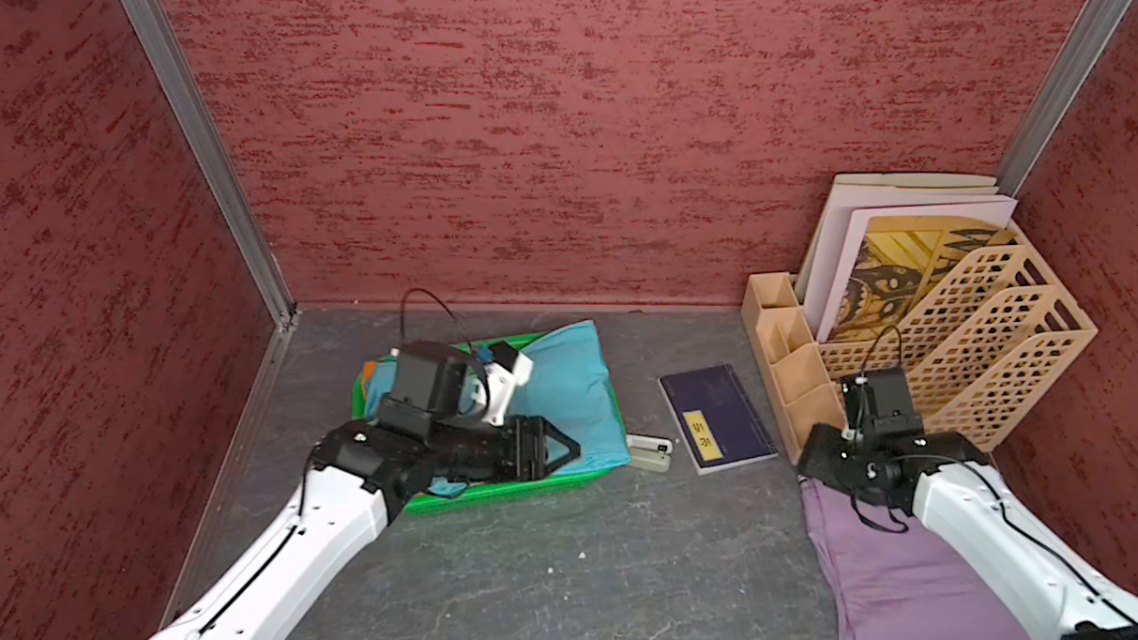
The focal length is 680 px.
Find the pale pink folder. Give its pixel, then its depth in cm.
(856, 201), 100.0 cm
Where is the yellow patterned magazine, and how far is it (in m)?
(898, 262), 0.996 m
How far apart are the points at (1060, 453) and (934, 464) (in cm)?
49.7
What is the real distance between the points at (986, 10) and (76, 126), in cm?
110.0
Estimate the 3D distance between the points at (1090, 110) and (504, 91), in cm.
78.0
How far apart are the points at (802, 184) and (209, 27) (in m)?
0.862
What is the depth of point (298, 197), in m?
1.092
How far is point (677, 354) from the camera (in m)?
1.174
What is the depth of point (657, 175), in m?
1.053
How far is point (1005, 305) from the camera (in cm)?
91.1
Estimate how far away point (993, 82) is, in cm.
94.2
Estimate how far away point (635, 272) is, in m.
1.210
